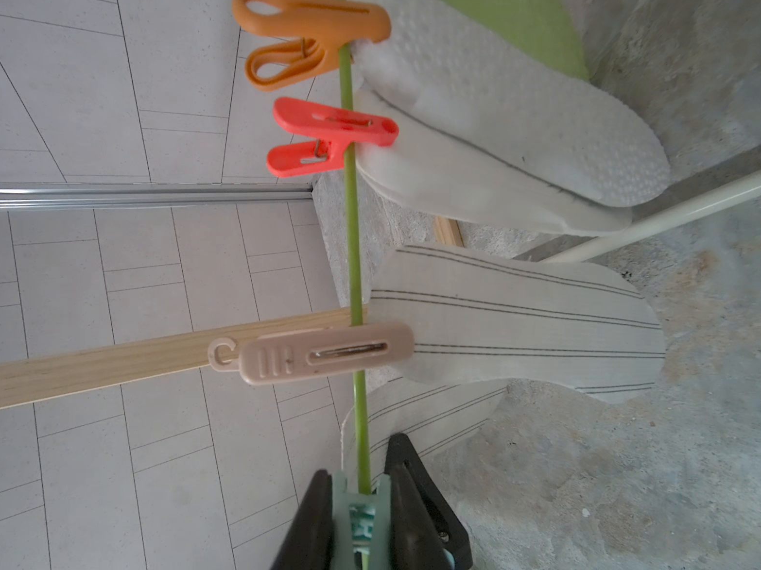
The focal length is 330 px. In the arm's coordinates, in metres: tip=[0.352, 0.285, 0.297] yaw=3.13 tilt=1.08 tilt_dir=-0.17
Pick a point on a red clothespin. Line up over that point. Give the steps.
Red clothespin: pixel (334, 136)
Going straight down, the gripper lands at: (724, 313)
Error right in the picture ≈ -0.047 m
Error up in the picture ≈ 0.091 m
Picture right, in the arm's axes = (cos(yaw), sin(yaw)) = (cos(3.13), sin(3.13)) = (-1.000, 0.012)
Picture up, in the arm's axes = (-sin(yaw), cos(yaw)) = (-0.012, -1.000)
Move = error right × picture right + error up × picture up = -0.047 × (-1.000, 0.012) + 0.091 × (-0.012, -1.000) = (0.046, -0.092) m
Goal = tip + move = (0.352, 0.285) + (0.046, -0.092) = (0.398, 0.193) m
Length of the move = √(0.046² + (-0.092)²) = 0.103 m
Lined up to begin with (within 0.02 m)? 0.103 ≥ 0.02, so no
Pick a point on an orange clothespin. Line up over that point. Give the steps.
Orange clothespin: pixel (309, 32)
Going straight down, the gripper lands at: (724, 313)
Error right in the picture ≈ -0.061 m
Error up in the picture ≈ 0.124 m
Picture right, in the arm's axes = (cos(yaw), sin(yaw)) = (cos(3.13), sin(3.13)) = (-1.000, 0.012)
Picture up, in the arm's axes = (-sin(yaw), cos(yaw)) = (-0.012, -1.000)
Move = error right × picture right + error up × picture up = -0.061 × (-1.000, 0.012) + 0.124 × (-0.012, -1.000) = (0.060, -0.125) m
Goal = tip + move = (0.352, 0.285) + (0.060, -0.125) = (0.412, 0.160) m
Length of the move = √(0.060² + (-0.125)²) = 0.139 m
Lined up to begin with (within 0.02 m)? 0.139 ≥ 0.02, so no
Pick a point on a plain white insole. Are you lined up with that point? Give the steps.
Plain white insole: pixel (459, 178)
Going straight down, the gripper lands at: (724, 313)
Error right in the picture ≈ -0.044 m
Error up in the picture ≈ 0.078 m
Picture right, in the arm's axes = (cos(yaw), sin(yaw)) = (cos(3.13), sin(3.13)) = (-1.000, 0.012)
Picture up, in the arm's axes = (-sin(yaw), cos(yaw)) = (-0.012, -1.000)
Move = error right × picture right + error up × picture up = -0.044 × (-1.000, 0.012) + 0.078 × (-0.012, -1.000) = (0.043, -0.079) m
Goal = tip + move = (0.352, 0.285) + (0.043, -0.079) = (0.395, 0.206) m
Length of the move = √(0.043² + (-0.079)²) = 0.090 m
Lined up (within 0.02 m)? 0.090 ≥ 0.02, so no
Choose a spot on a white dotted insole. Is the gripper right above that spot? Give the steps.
White dotted insole: pixel (510, 89)
Going straight down, the gripper lands at: (724, 313)
Error right in the picture ≈ -0.045 m
Error up in the picture ≈ 0.113 m
Picture right, in the arm's axes = (cos(yaw), sin(yaw)) = (cos(3.13), sin(3.13)) = (-1.000, 0.012)
Picture up, in the arm's axes = (-sin(yaw), cos(yaw)) = (-0.012, -1.000)
Move = error right × picture right + error up × picture up = -0.045 × (-1.000, 0.012) + 0.113 × (-0.012, -1.000) = (0.044, -0.114) m
Goal = tip + move = (0.352, 0.285) + (0.044, -0.114) = (0.396, 0.171) m
Length of the move = √(0.044² + (-0.114)²) = 0.122 m
Lined up (within 0.02 m)? 0.122 ≥ 0.02, so no
